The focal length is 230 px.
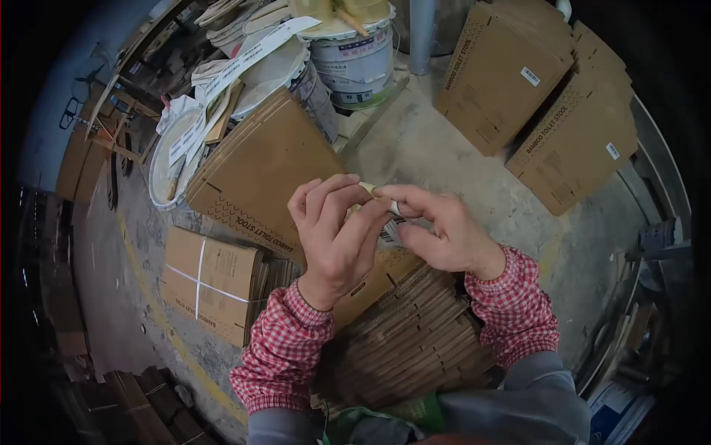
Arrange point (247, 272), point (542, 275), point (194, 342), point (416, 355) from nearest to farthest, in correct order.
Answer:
point (416, 355) < point (247, 272) < point (542, 275) < point (194, 342)

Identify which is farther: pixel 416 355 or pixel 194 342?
pixel 194 342

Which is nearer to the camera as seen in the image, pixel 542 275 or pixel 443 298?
pixel 443 298

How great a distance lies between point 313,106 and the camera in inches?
21.20

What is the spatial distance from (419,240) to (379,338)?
21.9 centimetres

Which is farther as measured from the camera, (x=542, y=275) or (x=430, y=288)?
(x=542, y=275)

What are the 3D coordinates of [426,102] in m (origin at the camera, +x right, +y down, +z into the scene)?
(0.271, -0.539, 0.834)

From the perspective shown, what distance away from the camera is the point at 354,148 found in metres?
0.836

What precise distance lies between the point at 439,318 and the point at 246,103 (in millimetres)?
602

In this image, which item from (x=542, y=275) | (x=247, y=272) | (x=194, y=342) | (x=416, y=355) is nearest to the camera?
(x=416, y=355)

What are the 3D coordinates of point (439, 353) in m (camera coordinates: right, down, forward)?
(0.127, 0.203, 0.319)

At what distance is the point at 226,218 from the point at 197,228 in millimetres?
704

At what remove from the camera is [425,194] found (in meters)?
0.197

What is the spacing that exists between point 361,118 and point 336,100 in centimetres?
11.8

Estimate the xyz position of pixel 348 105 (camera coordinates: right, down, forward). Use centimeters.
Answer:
(-5.0, -44.3, 73.2)

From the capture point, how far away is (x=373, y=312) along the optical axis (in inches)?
13.48

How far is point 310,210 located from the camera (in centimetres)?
20.0

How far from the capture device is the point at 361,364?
332 millimetres

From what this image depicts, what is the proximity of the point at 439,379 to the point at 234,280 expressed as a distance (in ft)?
1.978

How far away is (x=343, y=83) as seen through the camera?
2.013 feet

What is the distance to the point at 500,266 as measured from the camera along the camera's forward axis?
0.202 m

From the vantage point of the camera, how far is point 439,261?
188 millimetres

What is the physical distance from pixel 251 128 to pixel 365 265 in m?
0.381
